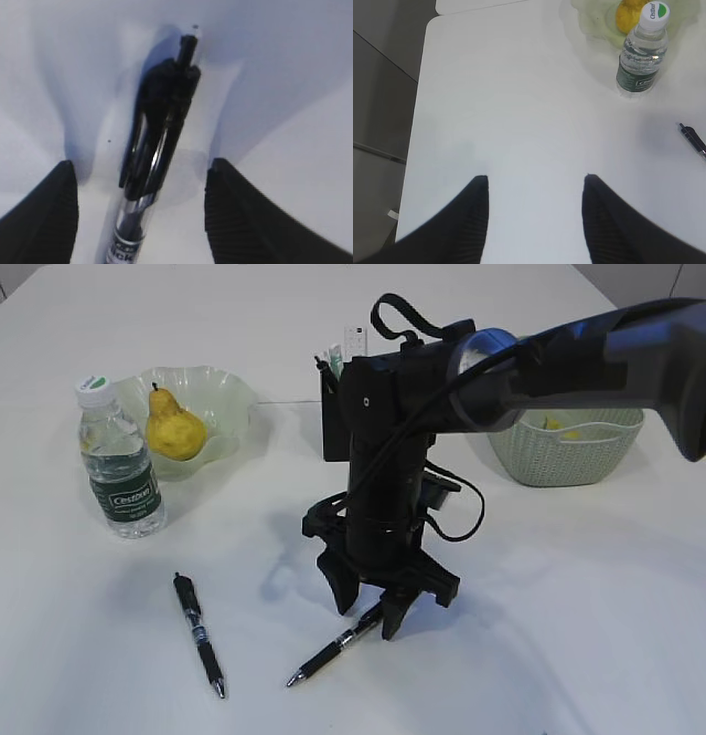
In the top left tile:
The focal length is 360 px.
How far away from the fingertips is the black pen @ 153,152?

0.013 meters

